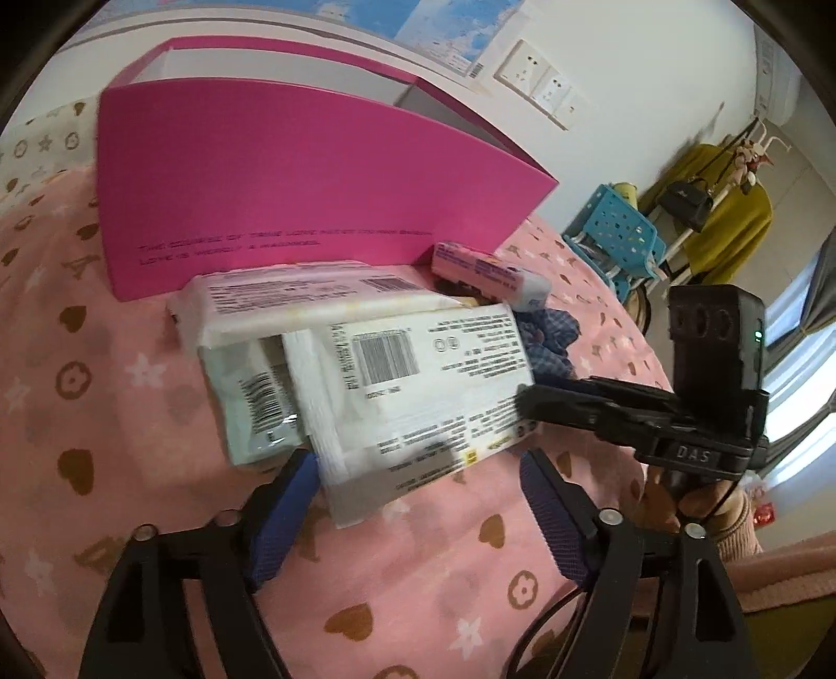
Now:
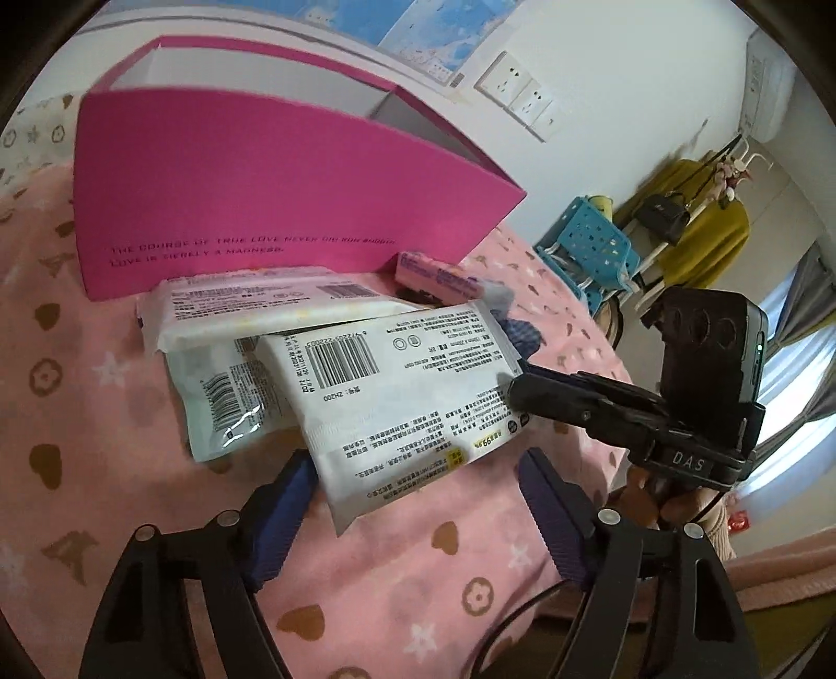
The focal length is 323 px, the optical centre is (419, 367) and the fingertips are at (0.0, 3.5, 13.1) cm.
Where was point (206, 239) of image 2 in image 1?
[239, 234]
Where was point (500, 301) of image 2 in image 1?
[538, 291]
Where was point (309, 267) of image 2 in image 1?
[345, 261]
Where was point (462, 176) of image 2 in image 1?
[494, 165]
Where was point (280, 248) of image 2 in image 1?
[317, 241]
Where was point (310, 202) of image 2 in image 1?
[346, 194]
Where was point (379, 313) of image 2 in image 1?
[424, 307]
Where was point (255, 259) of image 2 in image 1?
[291, 253]
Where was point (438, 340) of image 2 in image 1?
[473, 344]
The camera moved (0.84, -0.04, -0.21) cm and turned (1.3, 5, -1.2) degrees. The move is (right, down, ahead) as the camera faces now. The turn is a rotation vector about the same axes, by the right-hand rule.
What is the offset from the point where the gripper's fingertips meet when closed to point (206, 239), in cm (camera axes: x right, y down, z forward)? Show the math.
Match in image 1: (239, 234)
Lens distortion: too large to triangulate
Depth: about 12.0 cm
Right of the camera: about -10.1 cm
Down from the camera: about -6.1 cm
From the fingertips = (right, down, depth) - fingertips = (-10.1, -6.1, 12.0) - (0.0, 3.5, 13.1) = (-10.1, -9.6, -1.1) cm
Between the fingers? no
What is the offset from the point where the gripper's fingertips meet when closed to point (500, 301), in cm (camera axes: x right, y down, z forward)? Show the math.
Match in image 1: (538, 291)
Lens distortion: small
Without the rotation = (538, 291) rotated by (-1.3, -5, 1.2) degrees = (508, 303)
Disparity in x = 508 - 500 = 8 px, too small to triangulate
Depth: about 20.9 cm
Right of the camera: about 5.5 cm
Down from the camera: about -4.4 cm
From the fingertips = (right, down, depth) - fingertips = (5.5, -4.4, 20.9) - (0.0, 3.5, 13.1) = (5.5, -7.9, 7.8) cm
Between the fingers? no
